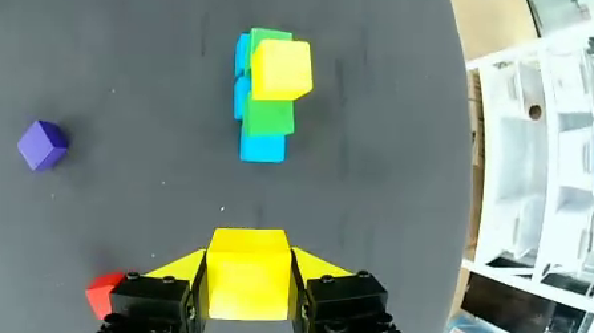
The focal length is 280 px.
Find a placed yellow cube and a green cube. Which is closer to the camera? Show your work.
Placed yellow cube: at (281, 64), depth ≈ 15.0 cm
Green cube: at (266, 117), depth ≈ 17.7 cm
Comparison: 15.0 < 17.7
Closer to the camera: placed yellow cube
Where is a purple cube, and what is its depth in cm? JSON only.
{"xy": [44, 143], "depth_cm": 17.5}
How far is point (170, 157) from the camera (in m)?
0.224
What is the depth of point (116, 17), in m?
0.215
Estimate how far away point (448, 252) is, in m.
0.280
